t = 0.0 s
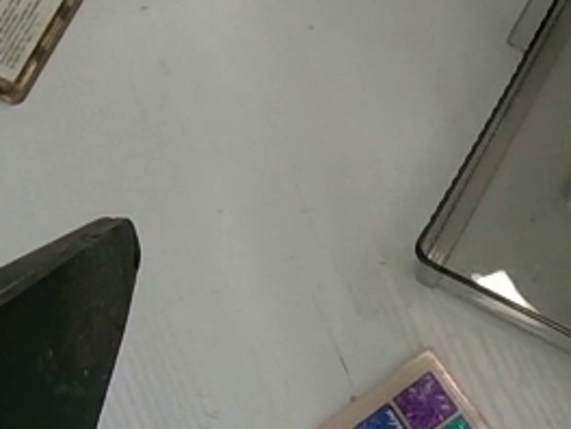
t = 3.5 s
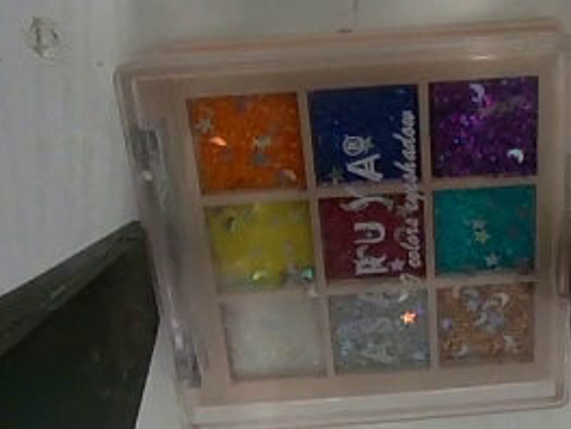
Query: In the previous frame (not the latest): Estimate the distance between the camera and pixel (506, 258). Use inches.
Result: 12.9
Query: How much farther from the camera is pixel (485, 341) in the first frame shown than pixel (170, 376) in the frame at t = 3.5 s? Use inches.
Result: 6.0
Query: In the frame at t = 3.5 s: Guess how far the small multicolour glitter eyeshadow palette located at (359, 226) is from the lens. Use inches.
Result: 5.8
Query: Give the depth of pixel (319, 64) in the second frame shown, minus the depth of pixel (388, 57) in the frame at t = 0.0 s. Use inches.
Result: -8.5
